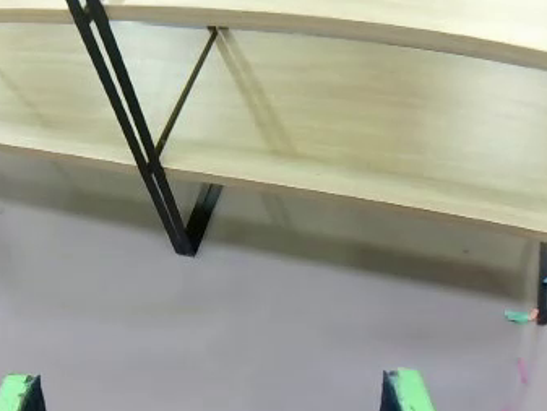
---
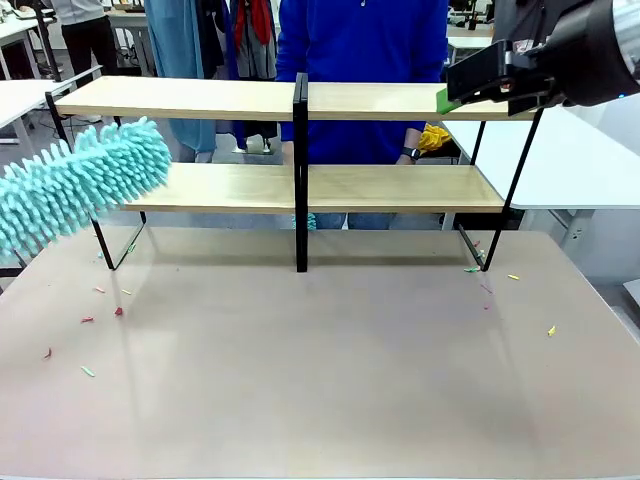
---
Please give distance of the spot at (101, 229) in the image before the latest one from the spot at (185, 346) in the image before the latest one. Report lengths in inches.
Approx. 7.4 inches.
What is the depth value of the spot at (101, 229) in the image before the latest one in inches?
Approx. 26.9 inches.
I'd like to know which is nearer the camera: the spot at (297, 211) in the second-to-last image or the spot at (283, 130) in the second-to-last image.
The spot at (283, 130) in the second-to-last image.
